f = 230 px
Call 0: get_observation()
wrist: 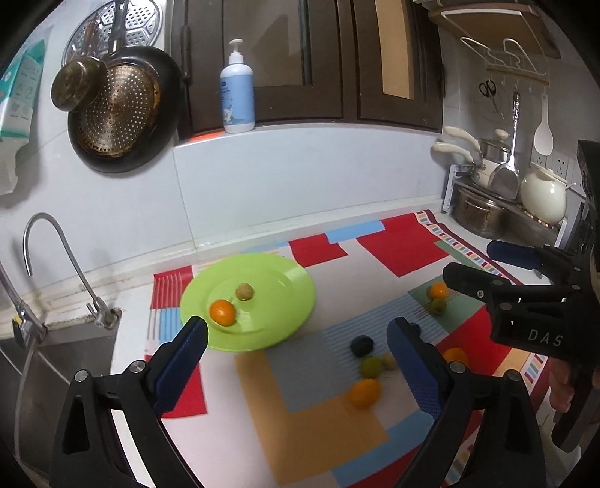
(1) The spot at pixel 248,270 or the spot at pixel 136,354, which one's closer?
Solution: The spot at pixel 136,354
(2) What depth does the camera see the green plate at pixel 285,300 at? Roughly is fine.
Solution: 0.35 meters
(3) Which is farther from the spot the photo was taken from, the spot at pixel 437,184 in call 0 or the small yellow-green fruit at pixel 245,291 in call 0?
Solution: The spot at pixel 437,184 in call 0
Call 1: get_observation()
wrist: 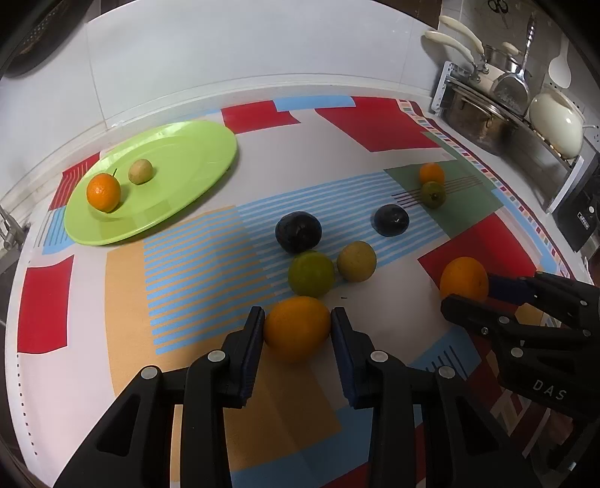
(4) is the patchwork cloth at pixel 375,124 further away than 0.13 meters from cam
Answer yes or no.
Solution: Yes
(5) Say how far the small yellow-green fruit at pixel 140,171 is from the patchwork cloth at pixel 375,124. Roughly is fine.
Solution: 0.34 meters
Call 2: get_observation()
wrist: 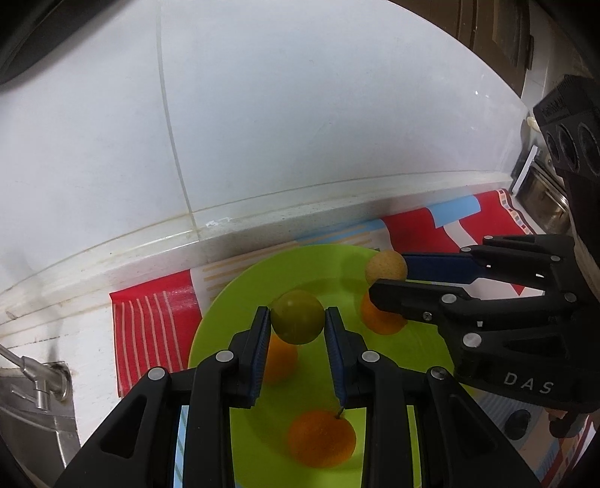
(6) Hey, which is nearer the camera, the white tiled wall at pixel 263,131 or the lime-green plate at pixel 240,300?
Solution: The white tiled wall
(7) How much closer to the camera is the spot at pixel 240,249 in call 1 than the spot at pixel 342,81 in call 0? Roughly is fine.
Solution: 0.25 meters
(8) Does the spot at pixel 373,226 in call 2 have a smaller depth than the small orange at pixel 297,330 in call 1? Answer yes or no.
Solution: No
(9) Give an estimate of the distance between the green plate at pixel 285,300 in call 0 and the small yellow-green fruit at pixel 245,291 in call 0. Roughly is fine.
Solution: 0.06 meters
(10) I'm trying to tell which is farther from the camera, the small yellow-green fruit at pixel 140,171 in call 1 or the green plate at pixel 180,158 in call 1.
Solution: The green plate
